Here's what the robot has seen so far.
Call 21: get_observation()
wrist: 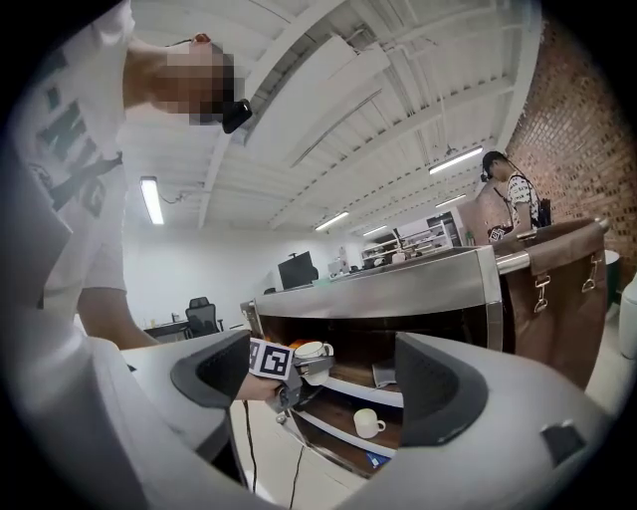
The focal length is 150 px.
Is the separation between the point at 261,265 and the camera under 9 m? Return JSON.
{"result": true}
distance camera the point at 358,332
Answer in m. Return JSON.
{"result_m": 0.747}
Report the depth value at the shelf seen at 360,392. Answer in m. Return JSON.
{"result_m": 0.313}
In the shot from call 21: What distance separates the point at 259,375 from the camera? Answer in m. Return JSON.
{"result_m": 0.216}
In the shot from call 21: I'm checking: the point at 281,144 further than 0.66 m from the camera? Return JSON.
{"result": true}
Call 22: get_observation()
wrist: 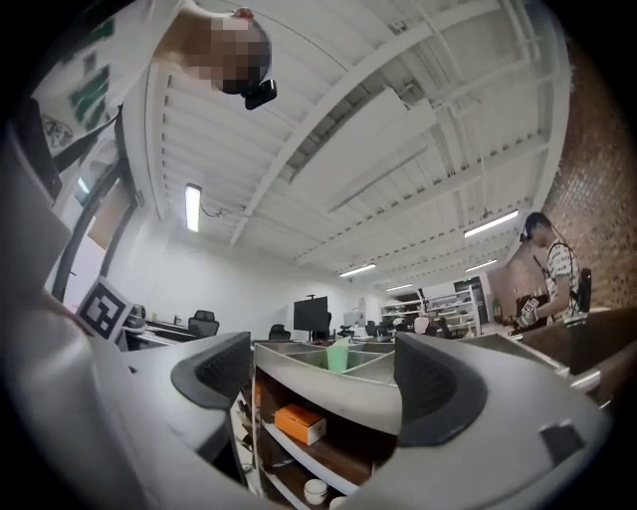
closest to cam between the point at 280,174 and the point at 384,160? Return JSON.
{"result": "point at 384,160"}
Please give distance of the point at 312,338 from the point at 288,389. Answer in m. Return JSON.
{"result_m": 3.148}
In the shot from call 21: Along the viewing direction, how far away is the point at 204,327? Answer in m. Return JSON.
{"result_m": 2.063}
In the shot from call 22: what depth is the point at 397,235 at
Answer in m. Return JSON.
{"result_m": 3.209}
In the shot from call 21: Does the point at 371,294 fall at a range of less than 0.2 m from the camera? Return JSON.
{"result": false}
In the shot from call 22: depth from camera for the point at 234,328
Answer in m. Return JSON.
{"result_m": 2.846}
